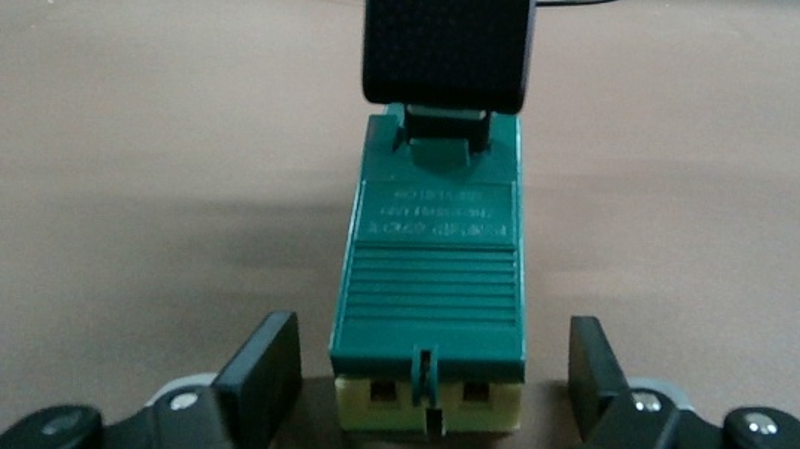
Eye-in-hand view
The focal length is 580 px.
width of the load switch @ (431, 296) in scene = 4.5 cm.
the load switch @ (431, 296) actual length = 8.1 cm.
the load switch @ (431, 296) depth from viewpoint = 13.8 cm.
